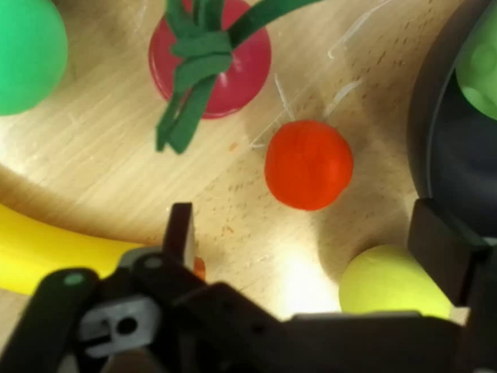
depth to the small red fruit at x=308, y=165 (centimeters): 18
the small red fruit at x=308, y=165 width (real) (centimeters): 4
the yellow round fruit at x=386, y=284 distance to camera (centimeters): 22
